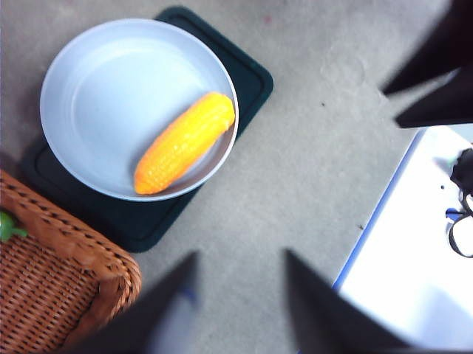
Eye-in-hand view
width of the corn near column 185, row 141 (m): 0.045
the corn near column 185, row 141 len (m): 0.141
